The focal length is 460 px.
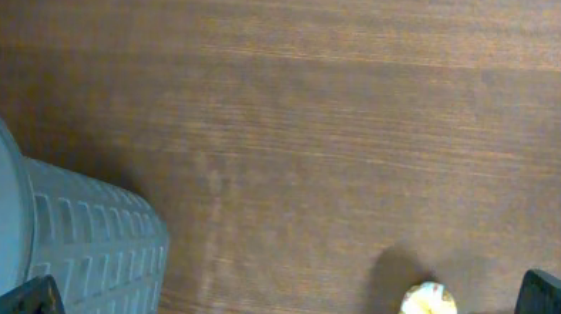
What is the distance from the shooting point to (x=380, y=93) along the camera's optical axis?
1.509ft

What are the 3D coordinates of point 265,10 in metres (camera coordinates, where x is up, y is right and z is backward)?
(0.158, -0.016, -0.493)

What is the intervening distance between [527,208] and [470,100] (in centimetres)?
11.4

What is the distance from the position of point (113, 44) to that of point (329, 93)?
0.822 feet

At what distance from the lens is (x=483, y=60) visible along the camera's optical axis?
17.57 inches

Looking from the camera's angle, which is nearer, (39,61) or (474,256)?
(474,256)

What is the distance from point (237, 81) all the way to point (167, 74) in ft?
0.26

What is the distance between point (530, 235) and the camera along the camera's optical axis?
0.42m

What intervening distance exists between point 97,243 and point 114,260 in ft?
0.12

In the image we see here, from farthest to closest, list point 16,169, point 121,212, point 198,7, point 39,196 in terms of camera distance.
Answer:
point 198,7 > point 121,212 > point 39,196 > point 16,169

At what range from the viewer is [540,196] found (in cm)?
42.1

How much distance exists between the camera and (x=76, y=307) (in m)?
0.28

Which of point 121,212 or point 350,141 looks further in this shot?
point 350,141

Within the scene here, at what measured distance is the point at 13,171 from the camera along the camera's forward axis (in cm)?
20.6

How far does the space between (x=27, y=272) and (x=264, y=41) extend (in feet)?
1.13

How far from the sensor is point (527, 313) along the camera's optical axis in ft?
0.30

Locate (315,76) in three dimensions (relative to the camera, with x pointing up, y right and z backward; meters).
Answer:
(0.084, 0.036, -0.473)

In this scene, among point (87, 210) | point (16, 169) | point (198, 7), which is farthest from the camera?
point (198, 7)

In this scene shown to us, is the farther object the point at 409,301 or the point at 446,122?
the point at 446,122

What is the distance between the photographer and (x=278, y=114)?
0.47 meters

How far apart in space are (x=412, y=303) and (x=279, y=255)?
0.13 m

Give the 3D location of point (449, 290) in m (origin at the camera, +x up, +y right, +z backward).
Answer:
(-0.122, 0.155, -0.424)

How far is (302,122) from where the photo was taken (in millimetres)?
469
